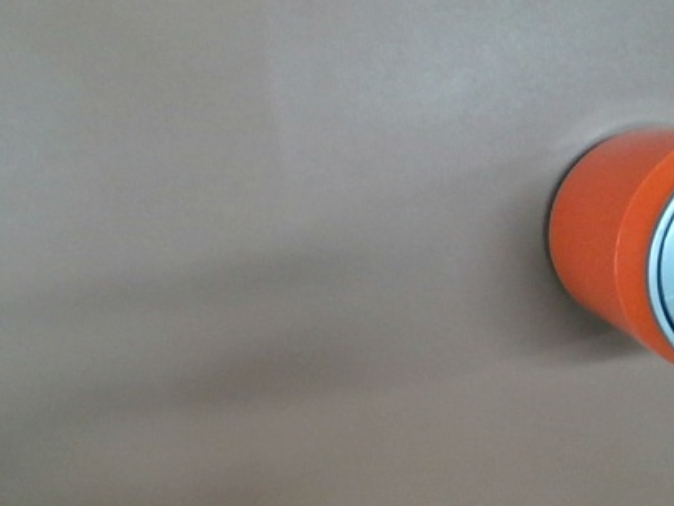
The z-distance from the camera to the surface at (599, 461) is 0.653 meters.
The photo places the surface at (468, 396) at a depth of 0.647 meters.
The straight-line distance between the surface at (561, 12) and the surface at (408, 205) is 0.216 meters.
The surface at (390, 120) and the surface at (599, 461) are 0.409 meters apart.
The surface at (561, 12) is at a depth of 0.578 meters.
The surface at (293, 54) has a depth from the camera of 0.594 meters.
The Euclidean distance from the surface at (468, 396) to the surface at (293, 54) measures 0.373 meters.
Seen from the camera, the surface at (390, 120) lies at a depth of 0.601 meters.
